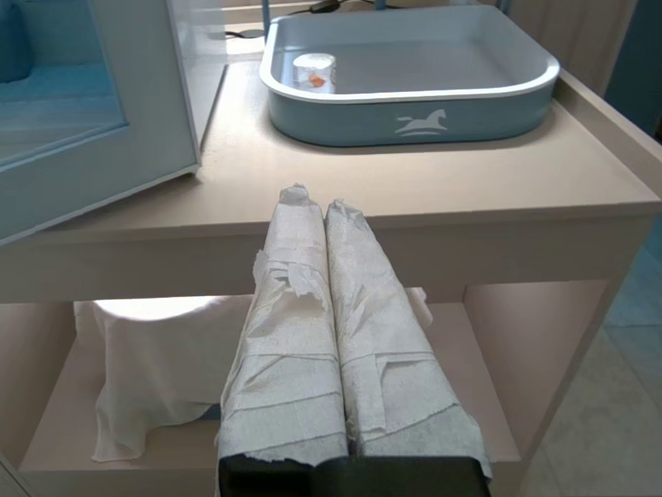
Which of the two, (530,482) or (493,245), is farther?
(530,482)

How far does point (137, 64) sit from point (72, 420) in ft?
2.216

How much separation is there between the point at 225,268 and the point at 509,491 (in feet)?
2.172

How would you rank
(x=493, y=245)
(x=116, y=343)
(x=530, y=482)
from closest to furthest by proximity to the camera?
1. (x=493, y=245)
2. (x=116, y=343)
3. (x=530, y=482)

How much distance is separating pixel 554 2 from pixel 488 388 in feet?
2.463

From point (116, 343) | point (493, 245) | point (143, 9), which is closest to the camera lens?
point (143, 9)

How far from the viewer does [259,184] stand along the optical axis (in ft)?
1.650

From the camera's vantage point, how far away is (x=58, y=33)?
2.072ft

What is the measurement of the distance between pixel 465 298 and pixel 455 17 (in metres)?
0.524

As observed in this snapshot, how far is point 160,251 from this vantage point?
0.468 meters

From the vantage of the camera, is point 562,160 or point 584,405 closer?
point 562,160

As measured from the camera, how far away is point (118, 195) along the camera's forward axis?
475mm

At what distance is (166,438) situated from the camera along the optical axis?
802mm

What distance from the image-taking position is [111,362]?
73.1 cm

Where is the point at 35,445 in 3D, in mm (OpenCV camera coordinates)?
(-502, 335, 789)

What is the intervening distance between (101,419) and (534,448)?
2.277 feet

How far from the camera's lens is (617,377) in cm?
139.5

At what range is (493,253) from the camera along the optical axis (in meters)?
0.505

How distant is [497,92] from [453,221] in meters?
0.161

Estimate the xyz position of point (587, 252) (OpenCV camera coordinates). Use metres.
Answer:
(0.254, 0.004, 0.522)

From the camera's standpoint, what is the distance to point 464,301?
1.037m

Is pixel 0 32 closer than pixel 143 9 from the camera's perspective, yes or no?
No

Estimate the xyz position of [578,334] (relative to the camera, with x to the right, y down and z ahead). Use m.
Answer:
(0.296, 0.104, 0.630)
